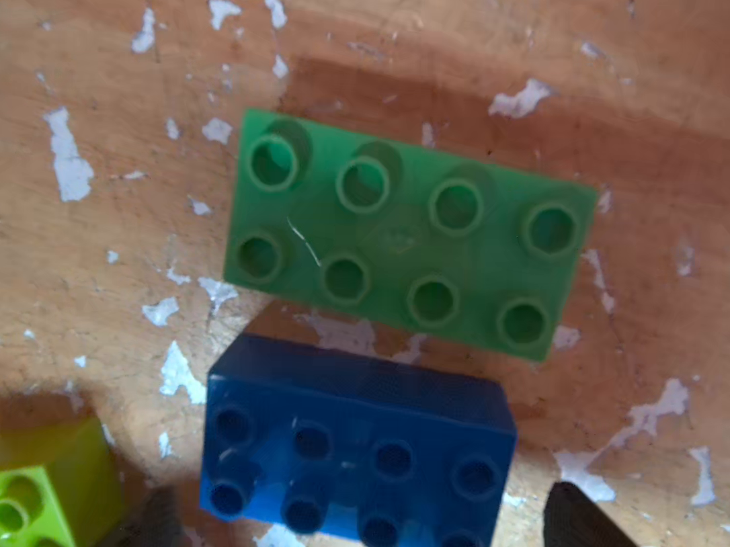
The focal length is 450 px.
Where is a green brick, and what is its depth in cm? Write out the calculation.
Location: (402, 235)
Edges: (235, 196), (573, 276)
Span in the image = √((573 − 235)² + (276 − 196)²) = 347 px
Real span ≈ 6.2 cm
Distance = focal length × real span ÷ span in the image = 450 × 6.2 ÷ 347 = 8.0 cm
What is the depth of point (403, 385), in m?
0.098
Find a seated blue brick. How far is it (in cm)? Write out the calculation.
Location: (348, 445)
Edges: (205, 418), (505, 481)
Span in the image = √((505 − 205)² + (481 − 418)²) = 307 px
Real span ≈ 6.0 cm
Distance = focal length × real span ÷ span in the image = 450 × 6.0 ÷ 307 = 8.8 cm
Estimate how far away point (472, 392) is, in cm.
10.0
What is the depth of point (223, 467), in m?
0.094
